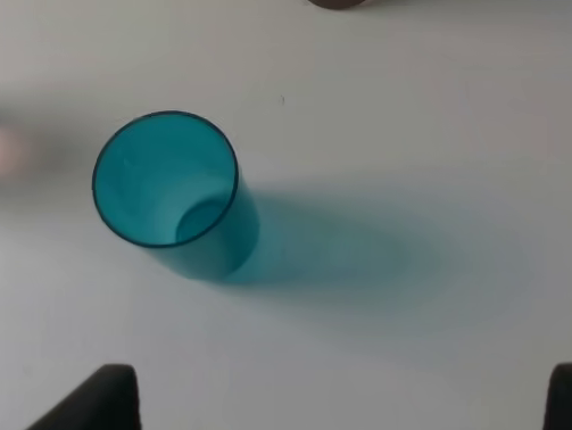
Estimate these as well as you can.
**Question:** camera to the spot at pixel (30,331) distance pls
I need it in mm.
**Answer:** 413 millimetres

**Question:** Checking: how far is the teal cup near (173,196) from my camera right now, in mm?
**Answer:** 413 millimetres

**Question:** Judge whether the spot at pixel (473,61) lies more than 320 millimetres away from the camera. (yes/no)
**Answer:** Yes

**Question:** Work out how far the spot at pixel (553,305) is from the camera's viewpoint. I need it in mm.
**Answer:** 390 millimetres

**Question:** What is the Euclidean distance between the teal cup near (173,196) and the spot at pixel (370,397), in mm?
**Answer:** 162 millimetres

